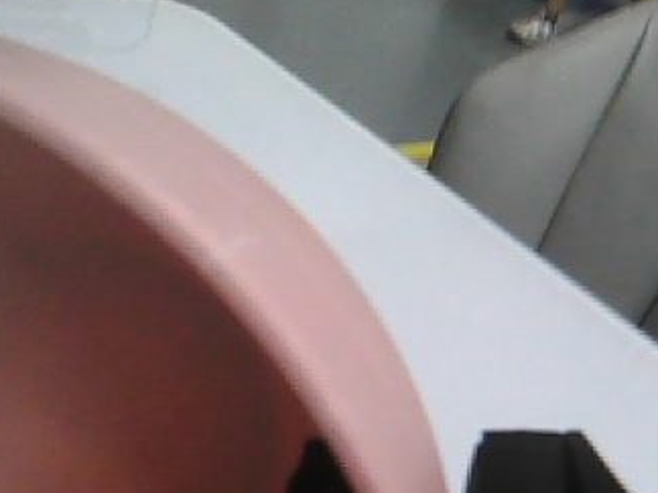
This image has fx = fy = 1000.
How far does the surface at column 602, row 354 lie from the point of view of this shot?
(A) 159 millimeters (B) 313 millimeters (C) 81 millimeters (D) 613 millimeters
D
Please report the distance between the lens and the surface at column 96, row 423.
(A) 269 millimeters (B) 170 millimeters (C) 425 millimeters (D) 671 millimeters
B
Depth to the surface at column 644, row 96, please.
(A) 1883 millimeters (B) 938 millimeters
B
